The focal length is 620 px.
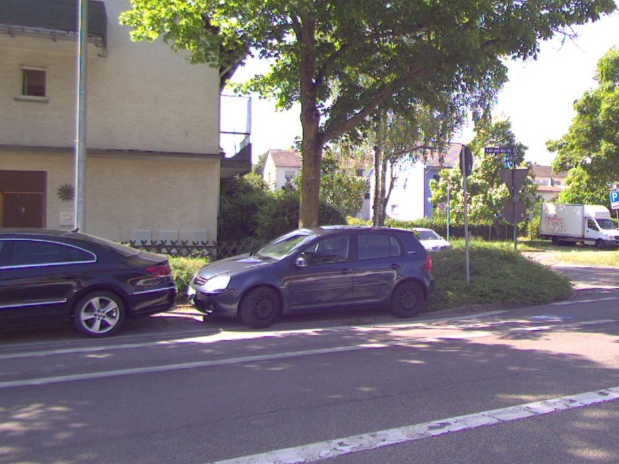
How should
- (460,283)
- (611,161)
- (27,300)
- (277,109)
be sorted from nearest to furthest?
(27,300), (460,283), (277,109), (611,161)

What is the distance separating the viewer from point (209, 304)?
31.3 ft

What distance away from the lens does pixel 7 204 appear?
57.8 ft

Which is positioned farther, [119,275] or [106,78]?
[106,78]

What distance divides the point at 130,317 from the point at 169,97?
1020 centimetres

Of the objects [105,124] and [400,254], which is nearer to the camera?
[400,254]

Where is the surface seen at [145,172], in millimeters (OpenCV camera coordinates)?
(-4611, -1668, 18447)

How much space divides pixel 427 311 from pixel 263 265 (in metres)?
3.02

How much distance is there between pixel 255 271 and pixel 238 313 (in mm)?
726

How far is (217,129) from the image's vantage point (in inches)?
791

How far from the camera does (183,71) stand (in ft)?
61.1

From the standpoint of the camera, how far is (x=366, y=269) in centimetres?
1010

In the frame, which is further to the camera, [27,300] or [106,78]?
[106,78]

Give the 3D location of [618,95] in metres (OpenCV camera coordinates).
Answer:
(12.77, -5.43, 23.85)

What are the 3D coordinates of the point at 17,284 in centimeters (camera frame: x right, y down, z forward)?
(-363, 63, 840)

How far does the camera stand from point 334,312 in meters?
10.4

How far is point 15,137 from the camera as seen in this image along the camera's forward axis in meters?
17.6

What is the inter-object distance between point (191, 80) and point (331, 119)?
690cm

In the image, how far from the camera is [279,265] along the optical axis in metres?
9.65

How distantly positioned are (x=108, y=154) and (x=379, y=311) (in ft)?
35.4

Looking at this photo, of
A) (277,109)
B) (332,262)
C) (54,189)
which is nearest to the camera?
(332,262)

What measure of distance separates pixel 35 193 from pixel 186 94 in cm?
478

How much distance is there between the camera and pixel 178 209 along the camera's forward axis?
18.7m
